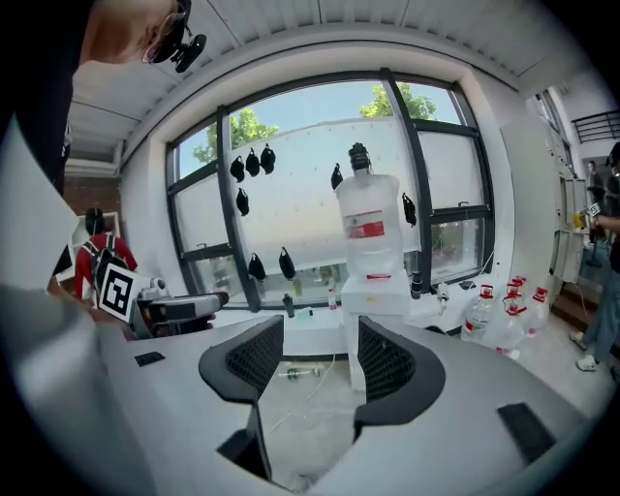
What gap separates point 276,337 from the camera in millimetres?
90

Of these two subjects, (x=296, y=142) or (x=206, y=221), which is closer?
(x=296, y=142)

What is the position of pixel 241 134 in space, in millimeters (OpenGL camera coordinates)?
(-740, 1122, -1146)

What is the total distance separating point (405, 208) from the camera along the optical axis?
43.46 inches

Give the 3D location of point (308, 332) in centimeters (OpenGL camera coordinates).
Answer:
(-6.3, -66.2, -104.7)

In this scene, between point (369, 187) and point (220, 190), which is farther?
point (220, 190)

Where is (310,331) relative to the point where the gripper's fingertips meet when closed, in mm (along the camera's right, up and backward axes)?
(-41, -597, -936)

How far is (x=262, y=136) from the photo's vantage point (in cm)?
113.5

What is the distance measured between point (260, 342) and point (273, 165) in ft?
4.531

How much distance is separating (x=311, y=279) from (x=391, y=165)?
1234mm

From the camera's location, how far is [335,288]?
1330 millimetres

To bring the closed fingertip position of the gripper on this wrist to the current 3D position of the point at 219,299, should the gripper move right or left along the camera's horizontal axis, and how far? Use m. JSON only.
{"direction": "left", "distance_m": 0.133}

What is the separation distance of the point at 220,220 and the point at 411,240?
1.783 m

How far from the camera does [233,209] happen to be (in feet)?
4.104

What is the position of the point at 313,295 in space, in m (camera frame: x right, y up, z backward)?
(-0.031, -0.465, -1.370)

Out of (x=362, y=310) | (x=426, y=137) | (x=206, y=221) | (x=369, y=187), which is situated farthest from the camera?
(x=206, y=221)

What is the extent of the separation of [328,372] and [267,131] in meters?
2.159

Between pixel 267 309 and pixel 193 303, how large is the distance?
1.391m

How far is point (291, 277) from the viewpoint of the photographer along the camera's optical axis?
4.377 feet

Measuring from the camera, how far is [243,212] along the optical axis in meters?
1.256

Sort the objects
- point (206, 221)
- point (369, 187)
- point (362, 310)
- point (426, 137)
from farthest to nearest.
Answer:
point (206, 221) > point (426, 137) > point (362, 310) > point (369, 187)

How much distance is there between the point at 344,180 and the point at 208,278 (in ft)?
5.901

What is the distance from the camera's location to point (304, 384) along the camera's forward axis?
0.885 meters

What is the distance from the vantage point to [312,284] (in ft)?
4.422

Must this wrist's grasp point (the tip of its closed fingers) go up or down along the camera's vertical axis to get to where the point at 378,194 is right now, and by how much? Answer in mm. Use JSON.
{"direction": "up", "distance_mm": 262}

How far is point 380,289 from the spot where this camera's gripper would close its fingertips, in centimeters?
56.0
